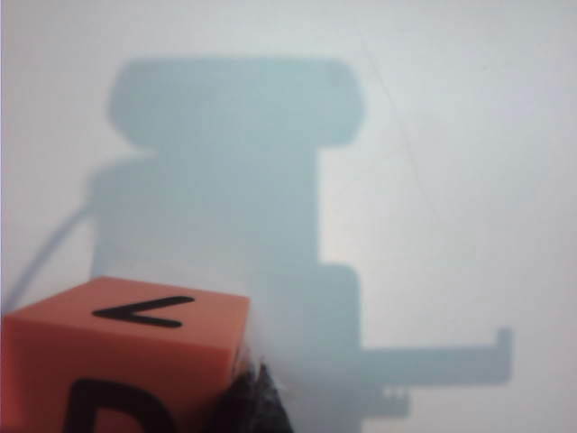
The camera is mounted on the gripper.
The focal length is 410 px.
the orange block at (127, 351) L/R: left
the orange block at (127, 351) depth estimate (cm): 9.0
gripper-frame vertical shift to the orange block at (127, 351) (cm): up: 0.9
